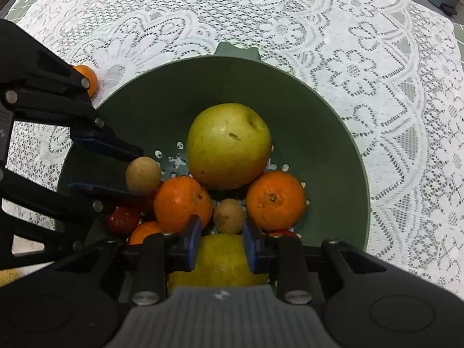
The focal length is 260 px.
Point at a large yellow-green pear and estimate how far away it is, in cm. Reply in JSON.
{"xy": [229, 138], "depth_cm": 17.0}
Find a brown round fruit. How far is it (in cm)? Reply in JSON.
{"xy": [229, 213], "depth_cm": 18.5}
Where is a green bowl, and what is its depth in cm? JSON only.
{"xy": [152, 113], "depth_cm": 20.0}
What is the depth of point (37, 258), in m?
0.090
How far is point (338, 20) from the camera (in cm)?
27.6
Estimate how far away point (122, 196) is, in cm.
15.5
